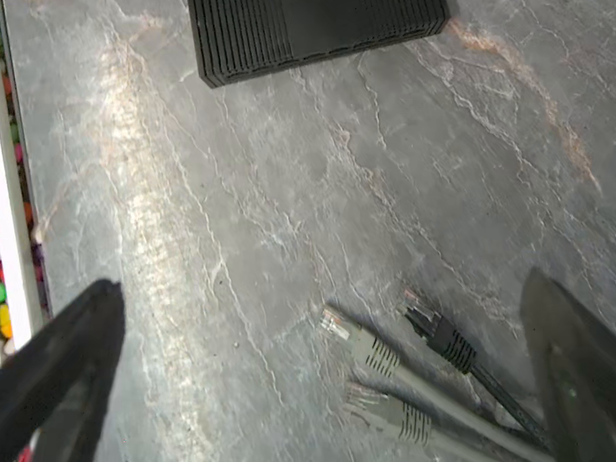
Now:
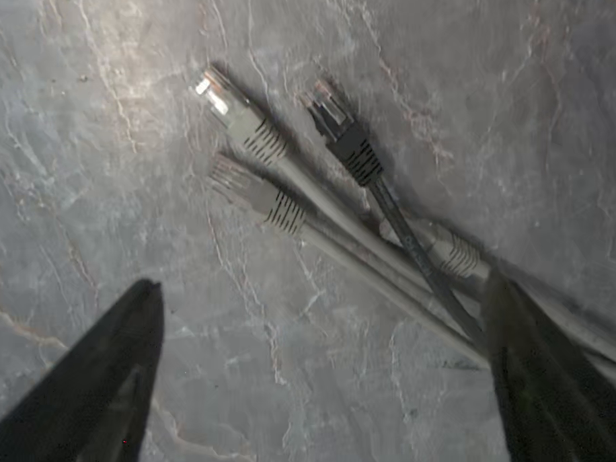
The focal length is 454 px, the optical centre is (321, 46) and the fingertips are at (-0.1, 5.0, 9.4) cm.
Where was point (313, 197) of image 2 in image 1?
[432, 398]
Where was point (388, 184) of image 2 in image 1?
[486, 367]
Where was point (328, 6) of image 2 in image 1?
[395, 233]
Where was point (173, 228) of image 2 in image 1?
out of view
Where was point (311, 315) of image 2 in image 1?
out of view
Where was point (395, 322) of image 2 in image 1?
out of view
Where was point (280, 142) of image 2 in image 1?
[393, 353]
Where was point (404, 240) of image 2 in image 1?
[519, 417]
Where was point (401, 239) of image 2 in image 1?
[516, 417]
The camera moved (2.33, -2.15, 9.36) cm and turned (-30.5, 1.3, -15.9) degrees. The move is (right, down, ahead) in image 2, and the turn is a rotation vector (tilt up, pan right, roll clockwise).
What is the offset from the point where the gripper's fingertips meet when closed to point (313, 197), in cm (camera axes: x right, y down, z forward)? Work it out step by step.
In image 1: (432, 398)
Lens distortion: small, but non-square pixels can throw off triangulation
Depth by eye ~ 18.0 cm
Right of the camera ~ -0.3 cm
Down from the camera ~ 5.6 cm
From the fingertips = (right, down, depth) - fingertips = (-0.3, 5.6, 18.0) - (-0.1, 5.0, 9.4) = (-0.2, 0.6, 8.6) cm
Is that point where the fingertips would close? no
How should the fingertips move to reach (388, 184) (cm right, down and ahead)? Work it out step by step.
In image 1: (486, 367)
Lens distortion: small, but non-square pixels can throw off triangulation
Depth by eye ~ 19.1 cm
Right of the camera ~ 2.8 cm
Down from the camera ~ 5.4 cm
From the fingertips = (right, down, depth) - fingertips = (2.8, 5.4, 19.1) - (-0.1, 5.0, 9.4) = (2.9, 0.4, 9.7) cm
Is that point where the fingertips would close? no
